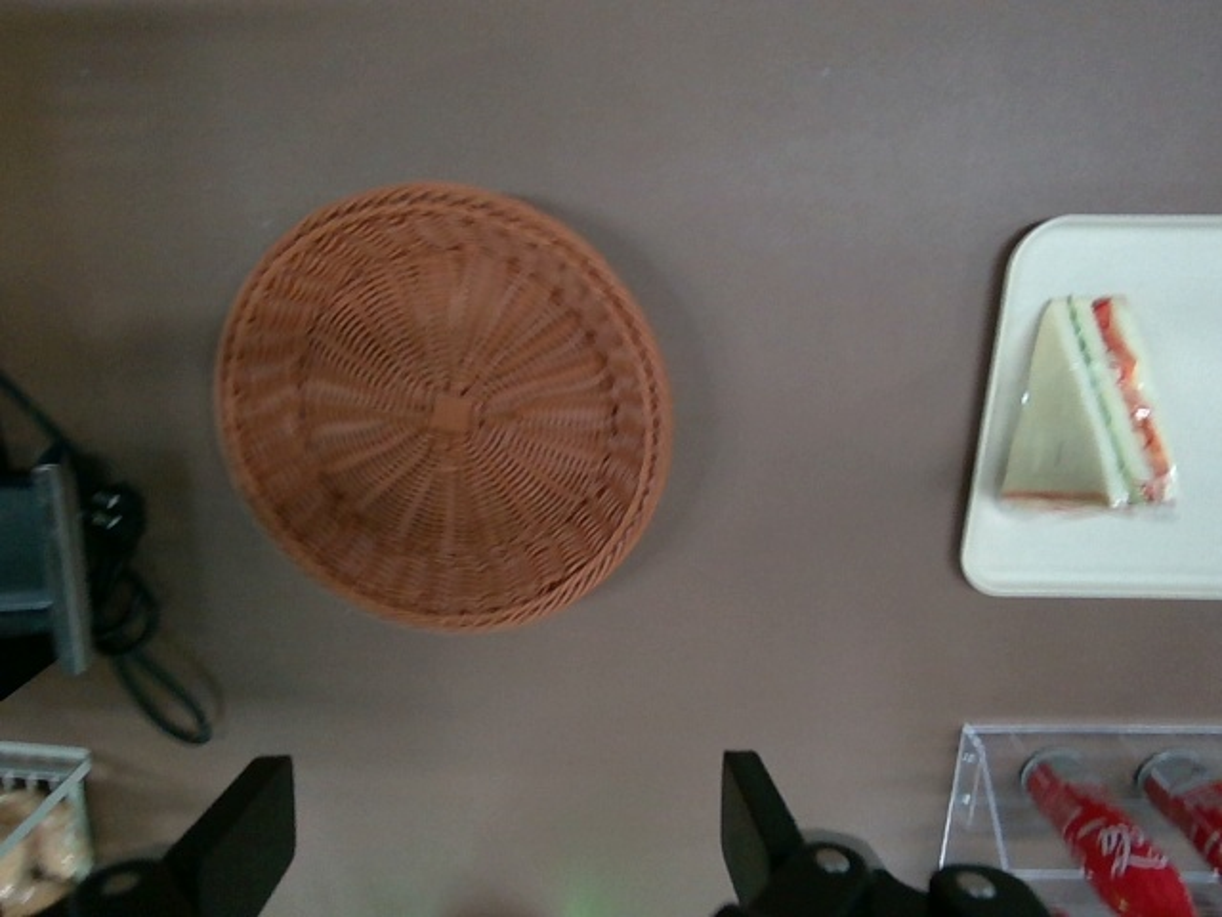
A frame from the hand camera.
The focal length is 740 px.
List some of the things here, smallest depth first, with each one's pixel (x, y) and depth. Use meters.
wrapped triangle sandwich: [1087, 432], 0.448 m
white rectangular tray: [1169, 268], 0.478 m
red soda can: [1131, 874], 0.487 m
round brown wicker basket: [443, 404], 0.515 m
clear plastic bin: [990, 820], 0.615 m

